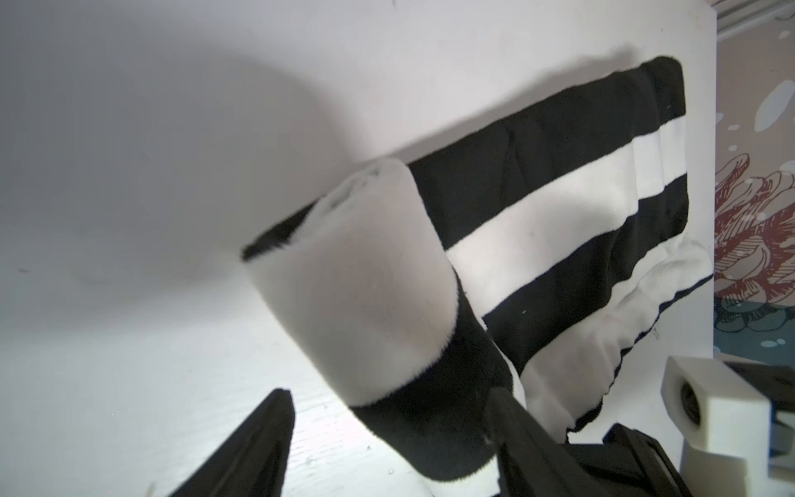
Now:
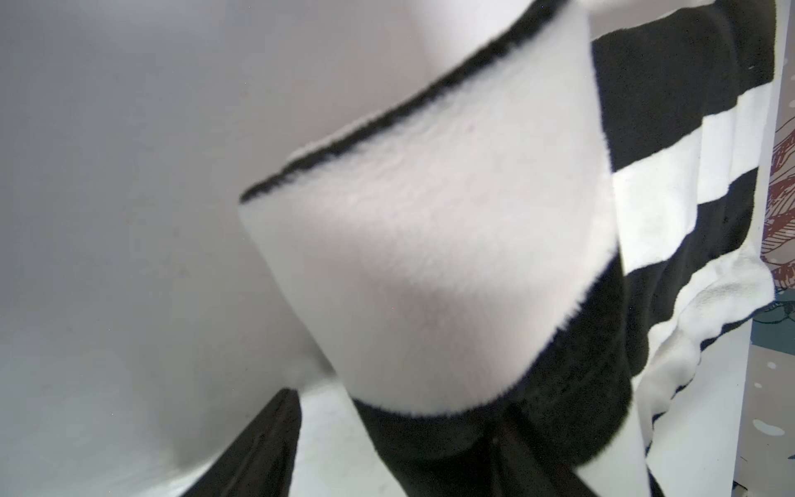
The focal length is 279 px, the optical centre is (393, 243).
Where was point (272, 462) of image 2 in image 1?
on the gripper
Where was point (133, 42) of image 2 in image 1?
[305, 115]
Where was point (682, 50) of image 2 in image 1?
[601, 116]
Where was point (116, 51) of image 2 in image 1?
[298, 119]
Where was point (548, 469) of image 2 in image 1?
on the gripper
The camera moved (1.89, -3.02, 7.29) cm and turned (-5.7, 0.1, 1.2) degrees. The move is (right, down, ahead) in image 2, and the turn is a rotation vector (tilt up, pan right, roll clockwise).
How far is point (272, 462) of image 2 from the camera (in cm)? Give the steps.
Same point in image 1: it moves with the camera, so can't triangulate
Depth: about 7.5 cm
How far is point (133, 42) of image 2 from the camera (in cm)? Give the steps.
Same point in image 1: (305, 115)
Lens distortion: small, but non-square pixels can throw off triangulation
Depth: about 7.4 cm
